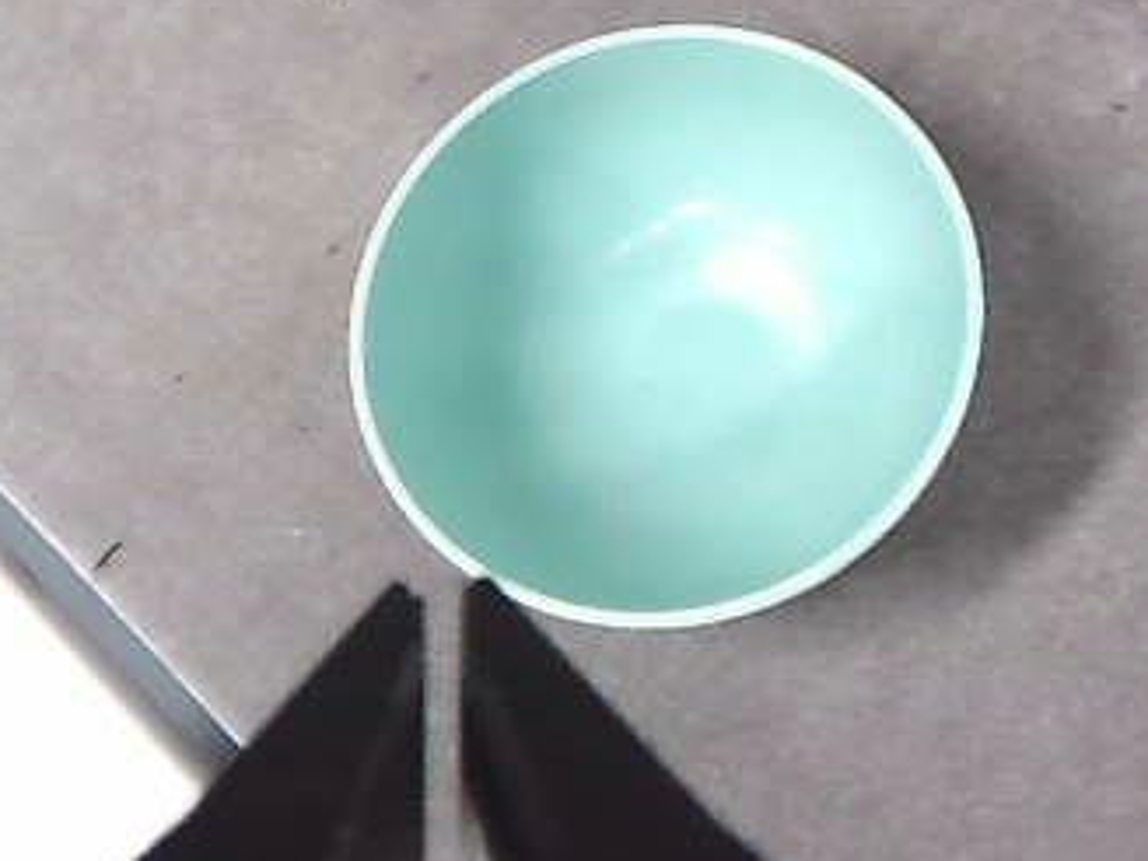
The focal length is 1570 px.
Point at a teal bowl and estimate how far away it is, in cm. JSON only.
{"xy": [666, 302], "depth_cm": 35.4}
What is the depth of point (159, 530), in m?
0.38
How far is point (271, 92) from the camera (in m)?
0.41
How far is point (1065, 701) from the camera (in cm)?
29.8
